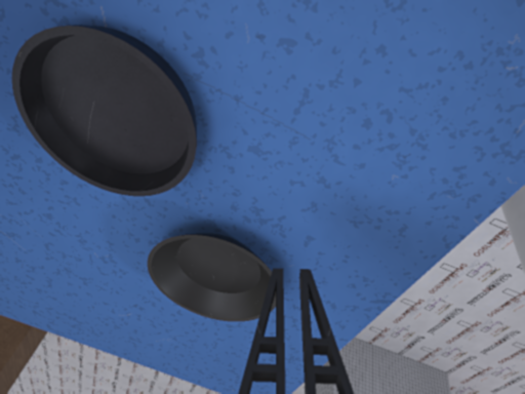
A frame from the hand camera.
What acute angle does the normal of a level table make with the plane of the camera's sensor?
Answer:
47°
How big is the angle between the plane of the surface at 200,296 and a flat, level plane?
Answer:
46°
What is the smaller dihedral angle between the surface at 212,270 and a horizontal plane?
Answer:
0°
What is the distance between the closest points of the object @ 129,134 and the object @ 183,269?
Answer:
0.028m
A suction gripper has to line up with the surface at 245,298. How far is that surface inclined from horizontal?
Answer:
45°
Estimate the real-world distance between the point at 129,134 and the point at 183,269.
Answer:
0.102m
